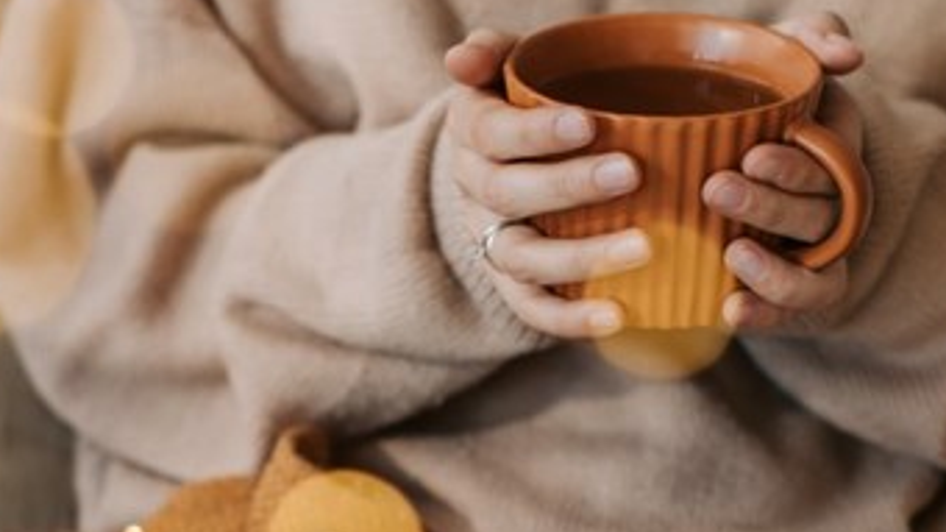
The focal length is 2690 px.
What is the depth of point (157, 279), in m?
0.956
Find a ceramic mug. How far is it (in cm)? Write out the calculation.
Pixel: (683, 146)
Opposite edges: (594, 18), (811, 268)
Size in the image = sqrt((811 - 594)**2 + (268 - 18)**2) = 331 px
Physical size ~ 9.4 cm
Distance = focal length * physical size / size in the image = 2690 * 9.4 / 331 = 76.4 cm
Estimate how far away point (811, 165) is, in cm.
74.7
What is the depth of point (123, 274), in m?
0.954
